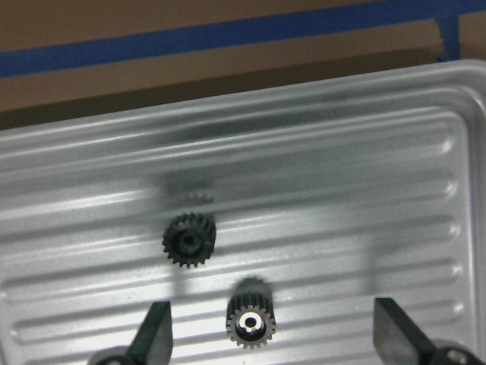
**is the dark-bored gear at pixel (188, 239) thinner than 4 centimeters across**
Yes.

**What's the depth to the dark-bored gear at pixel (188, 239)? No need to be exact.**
Roughly 14 centimeters from the viewpoint.

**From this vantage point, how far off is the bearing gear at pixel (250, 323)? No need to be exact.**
Estimated at 15 centimeters.

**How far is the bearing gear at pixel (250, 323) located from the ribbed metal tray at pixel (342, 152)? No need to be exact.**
approx 8 centimeters

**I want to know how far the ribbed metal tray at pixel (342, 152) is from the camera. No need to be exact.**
The depth is 15 centimeters.

